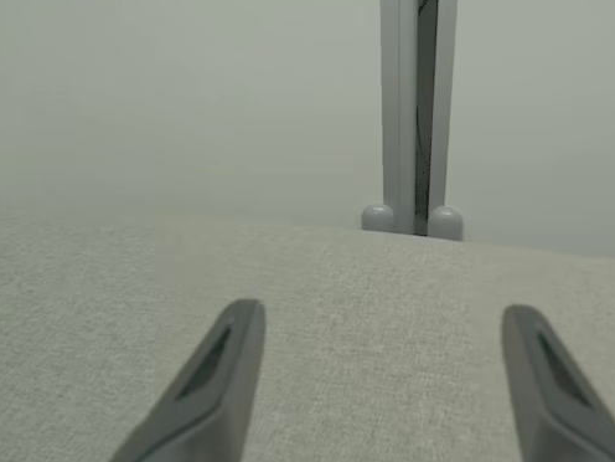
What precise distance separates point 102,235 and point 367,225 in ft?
1.163

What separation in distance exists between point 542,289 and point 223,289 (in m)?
0.171

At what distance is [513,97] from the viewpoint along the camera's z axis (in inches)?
23.56

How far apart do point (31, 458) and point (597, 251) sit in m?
0.589

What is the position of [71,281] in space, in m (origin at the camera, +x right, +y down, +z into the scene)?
(-0.129, 0.028, 0.354)

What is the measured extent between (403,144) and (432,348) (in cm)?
41.8

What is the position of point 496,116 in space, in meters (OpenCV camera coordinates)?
(0.193, -0.118, 0.613)

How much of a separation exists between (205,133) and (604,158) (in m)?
0.436

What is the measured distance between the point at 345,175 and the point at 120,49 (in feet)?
0.913

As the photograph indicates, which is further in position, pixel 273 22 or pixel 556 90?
pixel 273 22

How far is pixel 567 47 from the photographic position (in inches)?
22.07

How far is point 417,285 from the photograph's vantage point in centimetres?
32.6

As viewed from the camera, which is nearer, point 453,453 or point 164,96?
point 453,453

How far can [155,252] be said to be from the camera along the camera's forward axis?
0.382 m

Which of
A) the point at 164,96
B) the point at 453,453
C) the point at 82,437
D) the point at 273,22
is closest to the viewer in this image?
the point at 453,453

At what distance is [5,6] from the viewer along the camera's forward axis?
735 mm

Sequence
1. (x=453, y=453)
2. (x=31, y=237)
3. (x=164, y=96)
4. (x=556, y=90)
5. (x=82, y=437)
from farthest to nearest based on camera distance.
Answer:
(x=164, y=96)
(x=556, y=90)
(x=31, y=237)
(x=82, y=437)
(x=453, y=453)

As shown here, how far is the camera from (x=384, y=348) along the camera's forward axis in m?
0.273

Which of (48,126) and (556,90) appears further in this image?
(48,126)

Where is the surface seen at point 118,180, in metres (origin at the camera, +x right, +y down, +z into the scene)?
(-0.230, -0.061, 0.795)

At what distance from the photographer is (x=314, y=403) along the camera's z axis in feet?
0.802

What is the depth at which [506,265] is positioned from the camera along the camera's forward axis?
34.5 centimetres

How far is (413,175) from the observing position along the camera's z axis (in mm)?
688
